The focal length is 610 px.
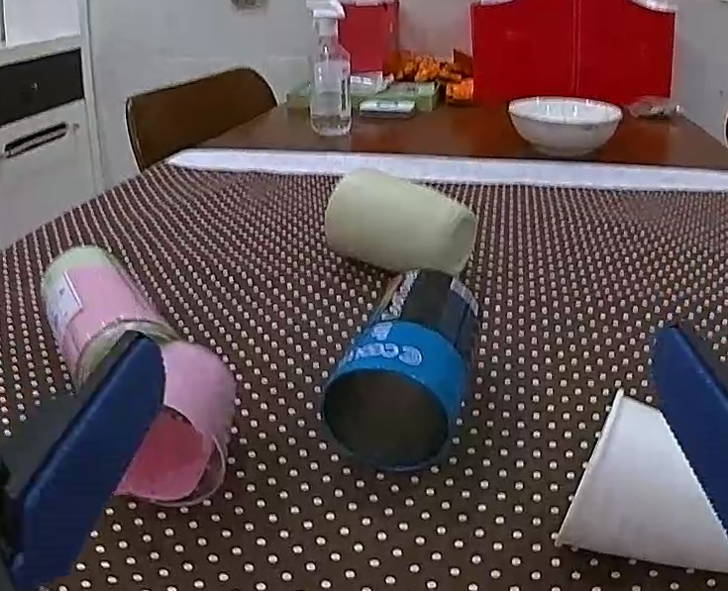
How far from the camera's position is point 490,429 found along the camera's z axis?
33.4 cm

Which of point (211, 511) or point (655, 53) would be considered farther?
point (655, 53)

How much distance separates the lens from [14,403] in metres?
0.347

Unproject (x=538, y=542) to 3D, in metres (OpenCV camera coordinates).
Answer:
(0.076, 0.117, 0.258)

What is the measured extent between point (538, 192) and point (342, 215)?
11.36 inches

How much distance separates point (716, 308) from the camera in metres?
0.421

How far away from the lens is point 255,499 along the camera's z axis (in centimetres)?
29.3

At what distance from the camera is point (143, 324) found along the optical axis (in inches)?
12.61

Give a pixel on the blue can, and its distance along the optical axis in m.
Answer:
(399, 380), 0.286 m

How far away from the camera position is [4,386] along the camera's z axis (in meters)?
0.360

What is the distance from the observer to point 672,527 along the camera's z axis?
20.7cm

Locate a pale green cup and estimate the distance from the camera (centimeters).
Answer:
(399,223), 47.0 centimeters

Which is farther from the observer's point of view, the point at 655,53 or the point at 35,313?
the point at 655,53

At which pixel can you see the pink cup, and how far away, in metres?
[185, 431], 0.288 metres

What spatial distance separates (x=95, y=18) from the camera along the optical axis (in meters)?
1.487

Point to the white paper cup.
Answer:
(642, 499)

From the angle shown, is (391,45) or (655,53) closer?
(655,53)

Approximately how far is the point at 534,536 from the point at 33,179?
60.62 inches

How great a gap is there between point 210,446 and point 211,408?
1.9cm

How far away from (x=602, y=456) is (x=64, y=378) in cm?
32.8

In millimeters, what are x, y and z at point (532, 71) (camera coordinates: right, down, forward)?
(335, -438, 1124)
